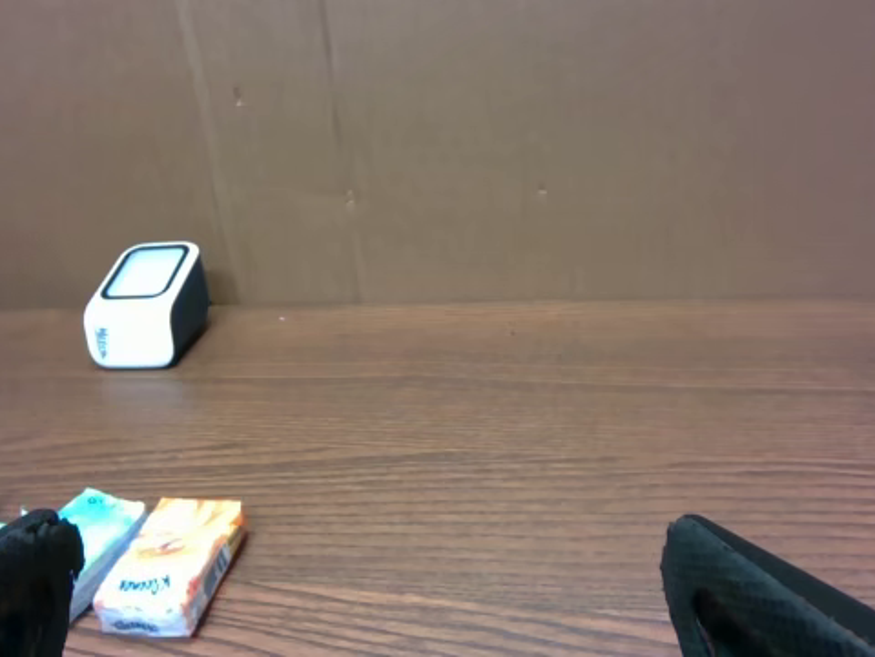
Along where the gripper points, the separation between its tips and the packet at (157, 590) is one hundred thirty-seven millimetres.
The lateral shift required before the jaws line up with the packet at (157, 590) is one hundred eleven millimetres left.
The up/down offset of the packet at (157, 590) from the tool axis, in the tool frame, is one hundred sixty-seven millimetres down.
